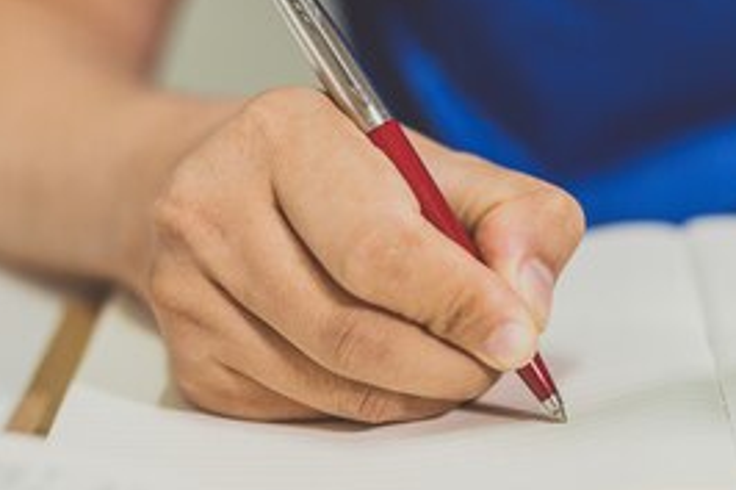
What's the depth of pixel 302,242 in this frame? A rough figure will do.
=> ~555 millimeters.
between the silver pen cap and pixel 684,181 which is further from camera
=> Pixel 684,181.
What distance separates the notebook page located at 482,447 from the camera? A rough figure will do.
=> ~555 millimeters.
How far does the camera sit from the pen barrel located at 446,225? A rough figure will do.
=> ~548 millimeters.
